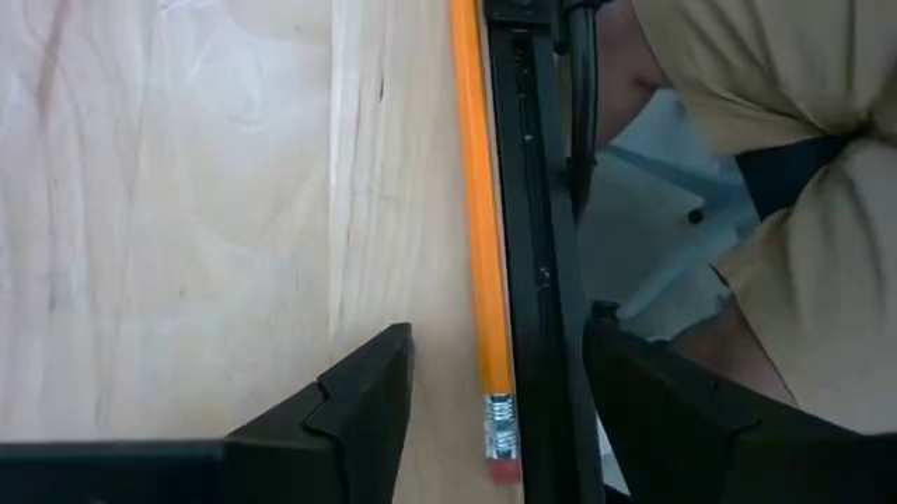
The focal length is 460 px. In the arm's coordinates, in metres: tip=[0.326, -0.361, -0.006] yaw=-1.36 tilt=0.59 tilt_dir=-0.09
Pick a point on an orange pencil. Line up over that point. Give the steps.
Orange pencil: pixel (478, 210)
Going straight down, the gripper lands at: (494, 335)
Error right in the picture: about -0.005 m
Error up in the picture: about 0.030 m
Picture right, in the arm's axes = (cos(yaw), sin(yaw)) = (cos(-1.36), sin(-1.36)) = (0.209, -0.978)
Picture up, in the arm's axes = (-sin(yaw), cos(yaw)) = (0.978, 0.209)
Move = error right * picture right + error up * picture up = -0.005 * (0.209, -0.978) + 0.030 * (0.978, 0.209) = (0.028, 0.011) m
Goal = tip + move = (0.326, -0.361) + (0.028, 0.011) = (0.354, -0.350) m
Length of the move = sqrt(0.028^2 + 0.011^2) = 0.030 m
Lined up before the move (within 0.02 m)? 0.030 >= 0.02, so no
